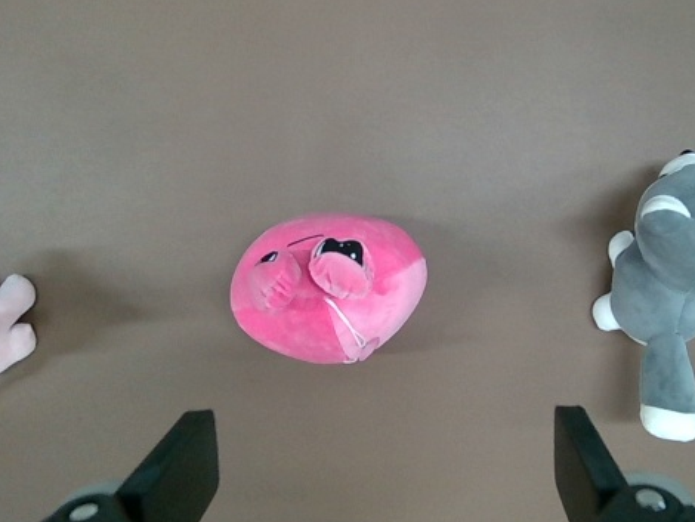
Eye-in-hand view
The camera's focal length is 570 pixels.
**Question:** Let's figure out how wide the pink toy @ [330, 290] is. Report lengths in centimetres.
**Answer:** The pink toy @ [330, 290]: about 18.3 centimetres.

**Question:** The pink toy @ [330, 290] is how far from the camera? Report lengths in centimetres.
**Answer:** The camera is 46.6 centimetres from the pink toy @ [330, 290].

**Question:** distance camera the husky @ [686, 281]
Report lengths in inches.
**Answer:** Somewhere near 20.5 inches.

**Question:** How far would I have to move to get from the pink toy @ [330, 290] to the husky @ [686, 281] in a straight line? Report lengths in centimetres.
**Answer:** Approximately 32.1 centimetres.

